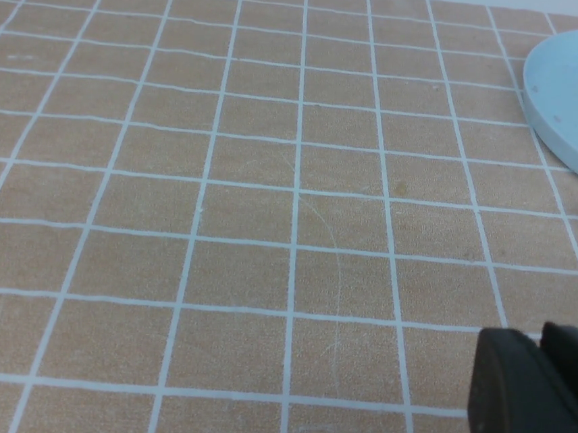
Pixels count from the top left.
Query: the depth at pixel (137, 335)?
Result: 0.246 metres
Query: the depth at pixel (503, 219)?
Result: 0.320 metres
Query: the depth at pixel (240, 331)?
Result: 0.254 metres
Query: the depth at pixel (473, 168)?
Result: 0.349 metres
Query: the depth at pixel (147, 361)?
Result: 0.239 metres
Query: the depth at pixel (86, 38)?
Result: 0.397 metres
